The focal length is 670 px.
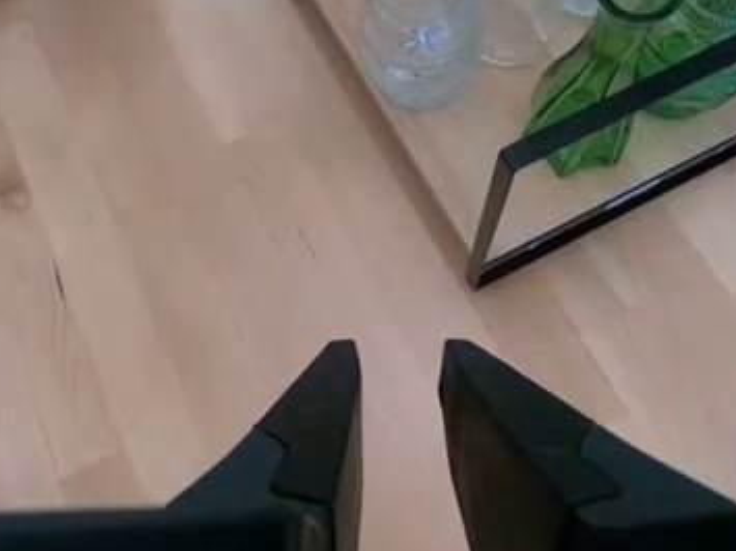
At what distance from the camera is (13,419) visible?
0.42 metres

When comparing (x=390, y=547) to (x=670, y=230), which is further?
(x=670, y=230)

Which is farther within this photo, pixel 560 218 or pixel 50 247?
pixel 50 247

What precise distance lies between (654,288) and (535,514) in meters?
0.39

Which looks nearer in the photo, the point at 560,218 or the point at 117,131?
the point at 560,218

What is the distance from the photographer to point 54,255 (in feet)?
1.50

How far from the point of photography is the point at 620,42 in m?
0.31

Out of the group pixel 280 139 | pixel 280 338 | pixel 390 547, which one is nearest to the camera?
pixel 390 547

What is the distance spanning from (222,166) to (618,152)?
0.850 ft

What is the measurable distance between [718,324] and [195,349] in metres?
0.32

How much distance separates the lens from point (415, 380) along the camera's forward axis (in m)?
0.42

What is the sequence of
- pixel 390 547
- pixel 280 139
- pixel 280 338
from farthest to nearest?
pixel 280 139 > pixel 280 338 > pixel 390 547

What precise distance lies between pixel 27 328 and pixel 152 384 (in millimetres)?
99

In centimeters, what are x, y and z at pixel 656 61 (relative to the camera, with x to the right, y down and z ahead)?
(14.2, -10.6, 33.8)

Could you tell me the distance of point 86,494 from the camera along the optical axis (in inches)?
15.99

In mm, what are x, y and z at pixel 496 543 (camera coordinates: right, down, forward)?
(15, 32, 82)

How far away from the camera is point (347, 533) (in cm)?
8.2

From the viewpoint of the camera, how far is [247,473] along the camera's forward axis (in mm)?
65

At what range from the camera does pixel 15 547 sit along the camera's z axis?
0.112ft

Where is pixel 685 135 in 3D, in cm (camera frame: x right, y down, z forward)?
(18.6, -8.3, 40.4)

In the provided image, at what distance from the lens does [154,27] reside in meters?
0.51

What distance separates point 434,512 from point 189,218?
249mm

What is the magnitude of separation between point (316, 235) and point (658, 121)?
0.724 feet
